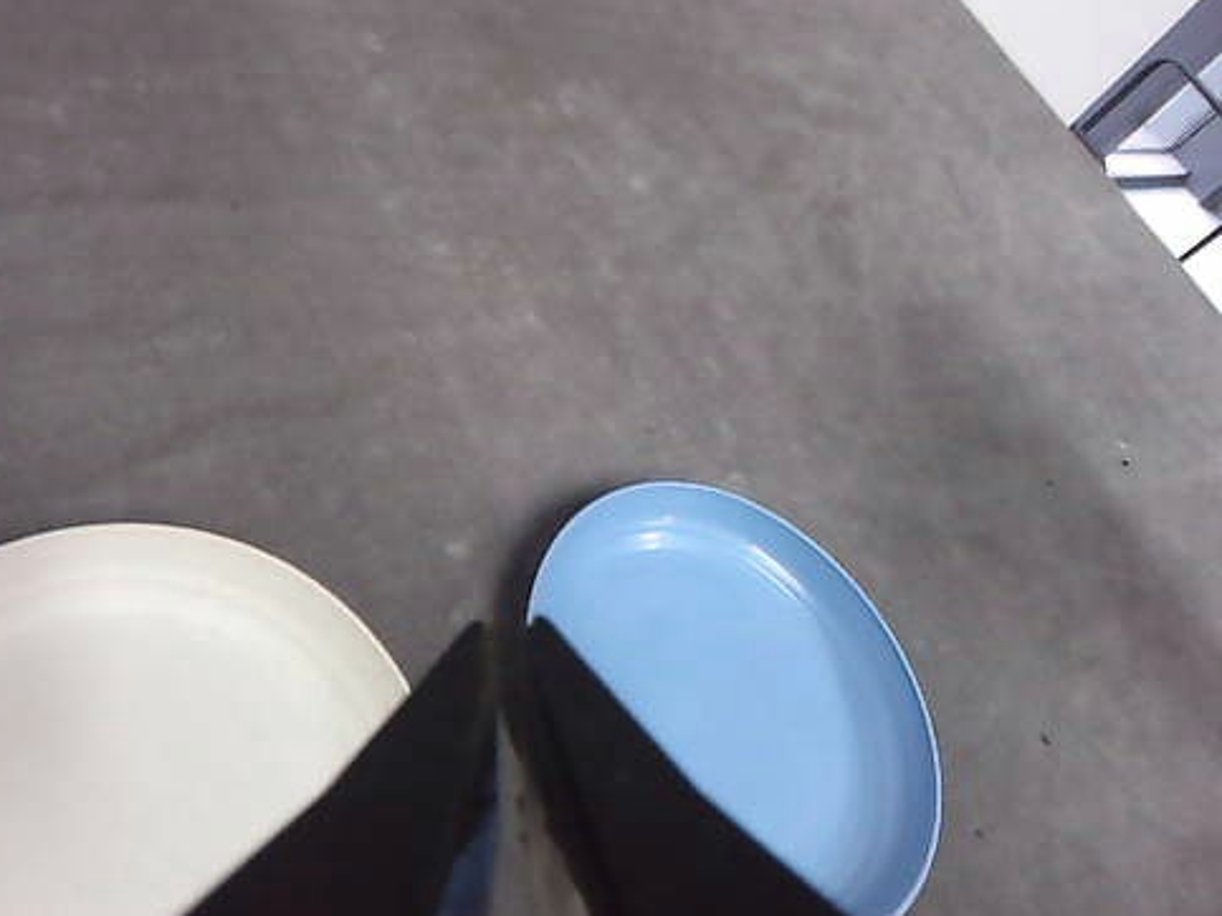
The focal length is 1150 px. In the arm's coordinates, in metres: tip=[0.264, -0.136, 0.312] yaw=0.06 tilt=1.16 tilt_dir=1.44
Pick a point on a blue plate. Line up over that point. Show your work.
Blue plate: at (747, 692)
Where the gripper would land: below the image
Gap right in the image ≈ 0.230 m
Gap up in the image ≈ 0.185 m
Image right, in the arm's axes = (cos(yaw), sin(yaw)) = (cos(0.06), sin(0.06)) = (0.998, 0.060)
Image up, in the arm's axes = (-sin(yaw), cos(yaw)) = (-0.060, 0.998)
Move = gap right · image right + gap up · image up = 0.230 · (0.998, 0.060) + 0.185 · (-0.060, 0.998) = (0.218, 0.198) m
New position = tip + move = (0.264, -0.136) + (0.218, 0.198) = (0.482, 0.062) m
Length of the move = √(0.218² + 0.198²) = 0.294 m
Lined up to begin with (within 0.02 m)? 0.294 ≥ 0.02, so no
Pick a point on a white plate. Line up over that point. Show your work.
White plate: at (64, 745)
Where the gripper would land: below the image
Gap right in the image ≈ -0.039 m
Gap up in the image ≈ 0.111 m
Image right, in the arm's axes = (cos(yaw), sin(yaw)) = (cos(0.06), sin(0.06)) = (0.998, 0.060)
Image up, in the arm's axes = (-sin(yaw), cos(yaw)) = (-0.060, 0.998)
Move = gap right · image right + gap up · image up = -0.039 · (0.998, 0.060) + 0.111 · (-0.060, 0.998) = (-0.046, 0.108) m
New position = tip + move = (0.264, -0.136) + (-0.046, 0.108) = (0.218, -0.028) m
Length of the move = √((-0.046)² + 0.108²) = 0.117 m
Lined up to begin with (within 0.02 m)? 0.117 ≥ 0.02, so no
